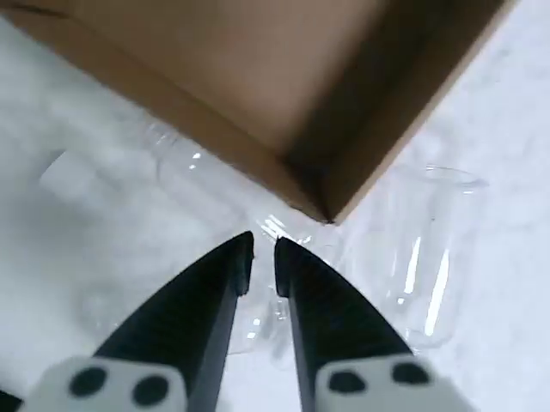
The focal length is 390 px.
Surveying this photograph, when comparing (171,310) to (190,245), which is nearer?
(171,310)

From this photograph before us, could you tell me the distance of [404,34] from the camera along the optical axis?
0.642ft

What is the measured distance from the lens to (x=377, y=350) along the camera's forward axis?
87 millimetres

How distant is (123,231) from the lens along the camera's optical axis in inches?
8.64

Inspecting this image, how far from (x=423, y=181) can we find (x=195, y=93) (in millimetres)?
131

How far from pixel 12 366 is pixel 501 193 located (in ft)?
1.05

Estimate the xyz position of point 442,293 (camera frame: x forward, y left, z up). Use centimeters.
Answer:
(23.4, -9.5, -5.3)

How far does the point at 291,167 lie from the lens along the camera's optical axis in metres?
0.21

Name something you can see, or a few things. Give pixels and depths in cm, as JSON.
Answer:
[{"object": "box", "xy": [284, 77], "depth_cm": 20.1}]

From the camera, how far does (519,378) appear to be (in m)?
0.26

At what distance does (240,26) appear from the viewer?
19.4cm

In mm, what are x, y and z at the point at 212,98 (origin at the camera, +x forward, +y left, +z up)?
(204, 38, 57)

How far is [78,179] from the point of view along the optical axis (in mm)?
209

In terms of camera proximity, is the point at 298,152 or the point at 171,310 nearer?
the point at 171,310

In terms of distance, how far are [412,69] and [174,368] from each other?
0.558 ft

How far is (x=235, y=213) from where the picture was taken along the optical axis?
8.50 inches

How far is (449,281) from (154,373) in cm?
19.9

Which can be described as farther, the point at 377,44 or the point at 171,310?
the point at 377,44
